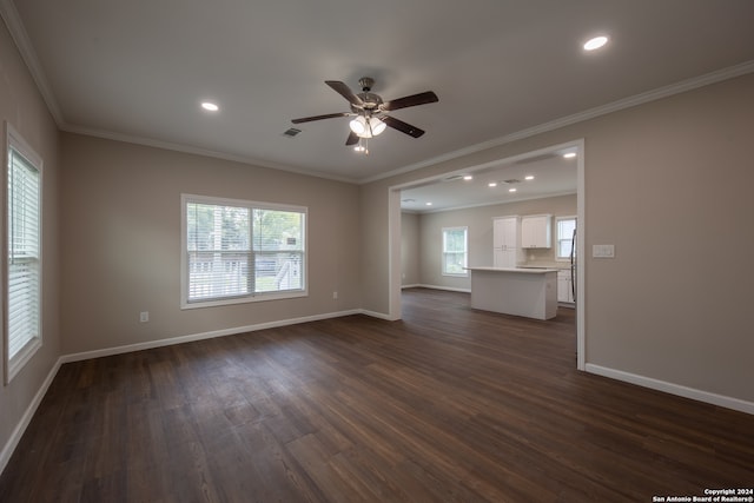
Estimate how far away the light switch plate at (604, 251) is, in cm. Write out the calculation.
Endpoints: (592, 251), (614, 251)
Physical size ~ 22.7 cm
Size in pixels = 614 - 592 = 22 px
Focal length ~ 310 px
Distance = focal length * physical size / size in pixels = 310 * 22.7 / 22 = 319.9 cm
